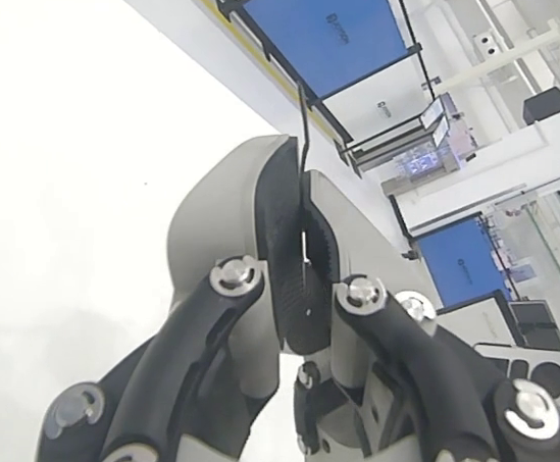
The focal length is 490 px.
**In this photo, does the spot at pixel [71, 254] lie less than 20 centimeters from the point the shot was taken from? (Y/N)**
N

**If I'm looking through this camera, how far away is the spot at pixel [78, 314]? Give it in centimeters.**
It's 28.1 centimeters away.

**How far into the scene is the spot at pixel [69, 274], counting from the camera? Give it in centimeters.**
I'd say 28.4 centimeters.

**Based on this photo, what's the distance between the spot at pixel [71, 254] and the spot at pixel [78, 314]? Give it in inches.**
Close to 1.4 inches.

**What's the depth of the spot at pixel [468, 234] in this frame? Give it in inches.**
Depth: 176.9 inches.

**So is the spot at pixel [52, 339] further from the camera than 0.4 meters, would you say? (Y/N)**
N

